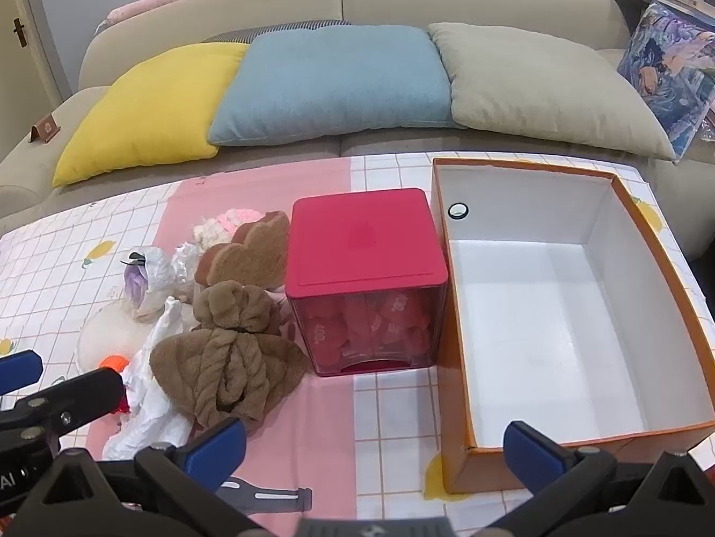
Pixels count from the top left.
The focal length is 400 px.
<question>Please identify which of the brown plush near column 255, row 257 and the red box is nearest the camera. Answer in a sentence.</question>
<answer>The red box is closest.</answer>
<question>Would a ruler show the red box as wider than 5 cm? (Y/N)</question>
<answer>Y</answer>
